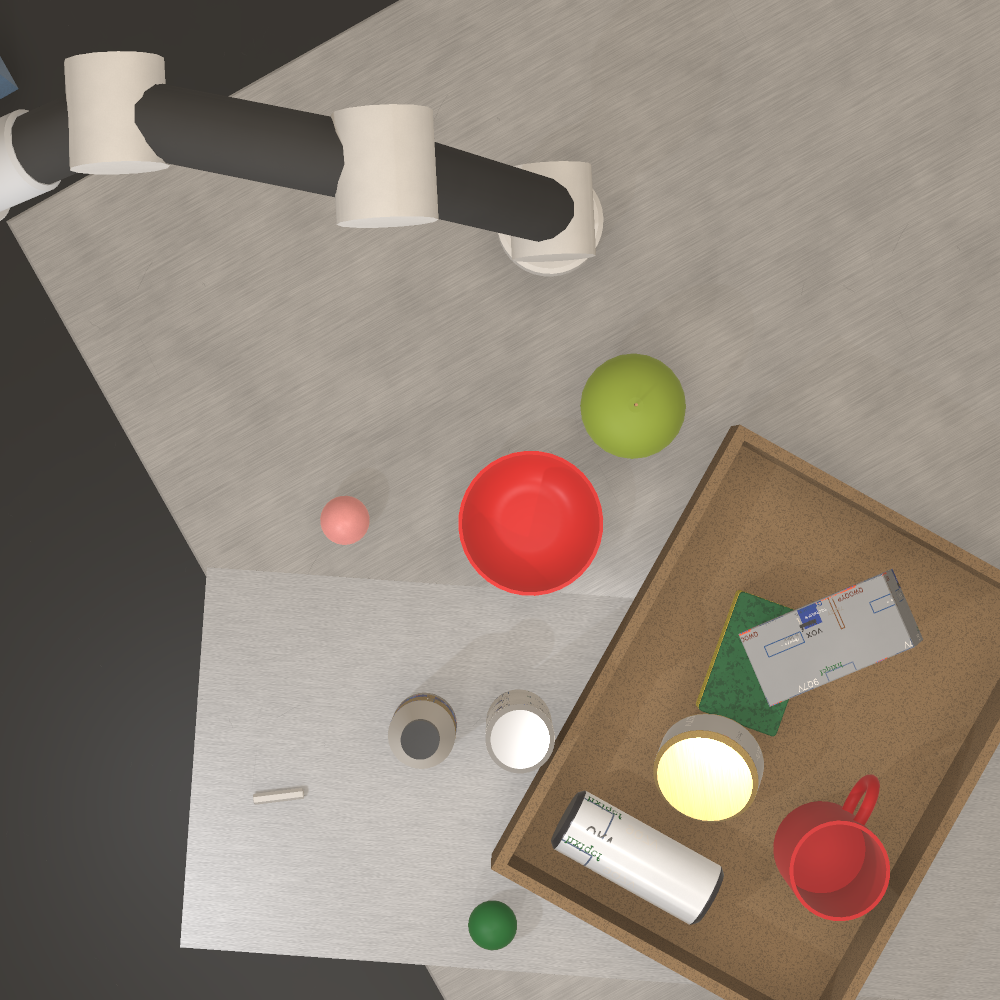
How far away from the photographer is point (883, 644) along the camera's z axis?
1.857m

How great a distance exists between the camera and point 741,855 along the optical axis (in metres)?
1.993

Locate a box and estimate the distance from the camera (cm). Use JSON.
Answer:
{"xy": [831, 637], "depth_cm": 186.7}

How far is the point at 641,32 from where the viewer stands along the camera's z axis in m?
1.989

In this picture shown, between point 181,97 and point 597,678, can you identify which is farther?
point 597,678

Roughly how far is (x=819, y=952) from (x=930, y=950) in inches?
3.58

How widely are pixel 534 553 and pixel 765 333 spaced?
0.852ft

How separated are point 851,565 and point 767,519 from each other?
78 mm

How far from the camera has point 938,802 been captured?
196.4 cm

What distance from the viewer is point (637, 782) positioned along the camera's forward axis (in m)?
1.992

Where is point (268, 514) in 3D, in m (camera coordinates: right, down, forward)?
(-0.189, 0.012, 1.993)

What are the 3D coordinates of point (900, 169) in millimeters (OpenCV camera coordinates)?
(326, -269, 1990)

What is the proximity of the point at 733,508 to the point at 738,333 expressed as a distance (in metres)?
0.143

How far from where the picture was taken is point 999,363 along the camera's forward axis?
199.2 centimetres

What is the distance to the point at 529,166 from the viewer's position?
187.0cm

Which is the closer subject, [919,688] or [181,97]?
[181,97]

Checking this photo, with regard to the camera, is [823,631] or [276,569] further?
[276,569]

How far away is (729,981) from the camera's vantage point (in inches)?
77.13
